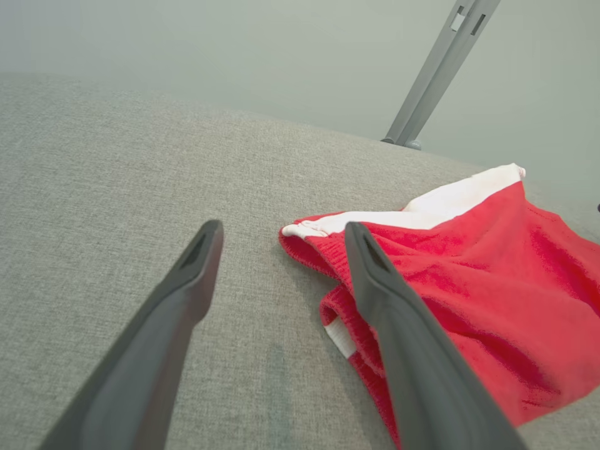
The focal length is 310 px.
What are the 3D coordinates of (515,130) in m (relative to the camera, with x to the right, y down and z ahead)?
(0.477, -0.209, 0.693)

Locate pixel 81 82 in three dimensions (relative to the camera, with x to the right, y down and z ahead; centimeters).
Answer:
(-23.0, -15.1, 29.1)

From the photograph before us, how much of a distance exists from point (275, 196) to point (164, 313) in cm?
17.6

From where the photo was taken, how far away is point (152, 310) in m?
0.067

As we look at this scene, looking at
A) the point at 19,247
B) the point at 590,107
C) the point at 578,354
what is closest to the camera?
the point at 19,247

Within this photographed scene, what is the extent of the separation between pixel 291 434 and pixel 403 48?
0.627 m

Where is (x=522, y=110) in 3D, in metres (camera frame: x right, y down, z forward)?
(0.469, -0.242, 0.658)

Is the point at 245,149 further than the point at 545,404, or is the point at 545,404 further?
the point at 245,149

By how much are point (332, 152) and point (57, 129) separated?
9.92 inches

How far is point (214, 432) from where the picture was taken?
0.423 feet

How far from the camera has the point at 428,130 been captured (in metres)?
0.695

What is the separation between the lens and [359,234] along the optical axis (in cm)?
9.8

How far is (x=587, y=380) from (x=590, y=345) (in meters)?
0.020

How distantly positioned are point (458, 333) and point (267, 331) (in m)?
0.095

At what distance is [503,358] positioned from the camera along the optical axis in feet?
0.515

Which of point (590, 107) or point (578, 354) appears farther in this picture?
point (590, 107)

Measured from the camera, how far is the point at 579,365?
0.559 feet

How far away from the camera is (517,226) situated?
10.20 inches

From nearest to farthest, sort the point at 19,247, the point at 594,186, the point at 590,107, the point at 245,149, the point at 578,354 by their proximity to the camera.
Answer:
1. the point at 19,247
2. the point at 578,354
3. the point at 245,149
4. the point at 590,107
5. the point at 594,186

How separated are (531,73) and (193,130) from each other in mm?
675

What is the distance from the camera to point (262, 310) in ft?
0.559

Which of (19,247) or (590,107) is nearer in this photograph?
(19,247)

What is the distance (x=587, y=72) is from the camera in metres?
0.600
